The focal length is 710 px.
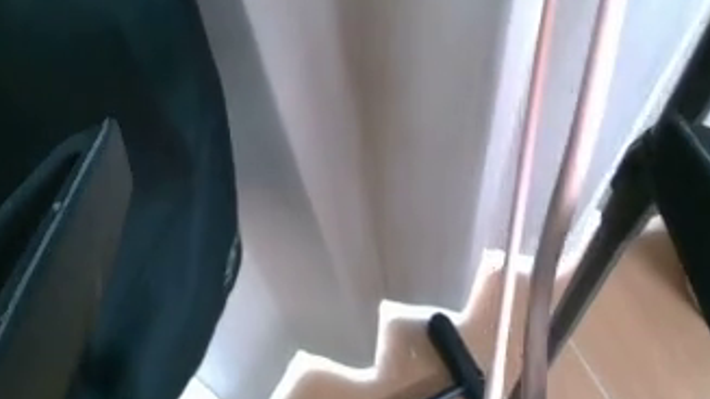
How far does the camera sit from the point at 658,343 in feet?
3.737

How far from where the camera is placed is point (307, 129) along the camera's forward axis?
0.521 meters

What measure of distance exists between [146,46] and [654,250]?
113.1cm

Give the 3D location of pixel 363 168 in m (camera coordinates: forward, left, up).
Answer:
(0.632, -0.008, 0.029)

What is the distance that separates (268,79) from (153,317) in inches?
7.75

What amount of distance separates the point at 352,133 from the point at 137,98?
0.318m

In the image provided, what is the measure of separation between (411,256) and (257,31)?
526mm

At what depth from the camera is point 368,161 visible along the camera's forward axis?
2.055 feet

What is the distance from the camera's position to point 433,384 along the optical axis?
1129mm

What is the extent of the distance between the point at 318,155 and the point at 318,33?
0.130 m

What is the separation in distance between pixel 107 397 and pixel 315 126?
0.301 meters

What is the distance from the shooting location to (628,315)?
1165 millimetres

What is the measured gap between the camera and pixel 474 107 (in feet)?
1.988

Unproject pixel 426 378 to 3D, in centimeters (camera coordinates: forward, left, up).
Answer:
(113.5, -11.4, -28.4)

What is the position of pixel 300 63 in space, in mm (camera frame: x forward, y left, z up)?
(460, 36, 90)

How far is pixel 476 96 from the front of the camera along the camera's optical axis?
0.594m

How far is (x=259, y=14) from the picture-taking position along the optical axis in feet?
1.316

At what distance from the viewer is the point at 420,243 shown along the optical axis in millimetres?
856
